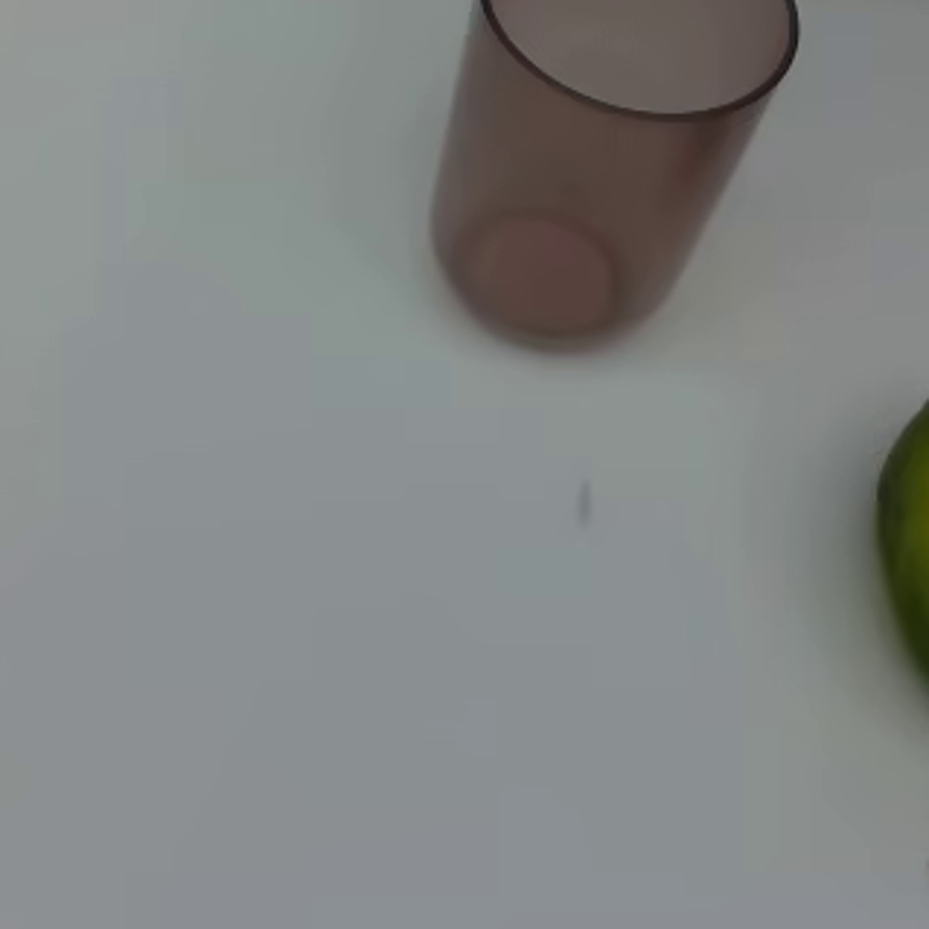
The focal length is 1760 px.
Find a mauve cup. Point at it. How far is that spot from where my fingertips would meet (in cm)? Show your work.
Where the fingertips would meet: pixel (376, 711), depth ≈ 12.4 cm
Mauve cup: pixel (633, 42), depth ≈ 40.5 cm
Forward = object depth - fingertip depth = 40.5 - 12.4 = 28.1 cm
Right of the fingertips ≈ 6.7 cm
Down from the fingertips ≈ -8.5 cm
Straight-line distance = √(forward² + right² + down²) = √(28.1² + 6.7² + (-8.5)²) = 30.1 cm
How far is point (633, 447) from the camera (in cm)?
42.1
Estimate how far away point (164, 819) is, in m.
0.356
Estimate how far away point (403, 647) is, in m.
0.384
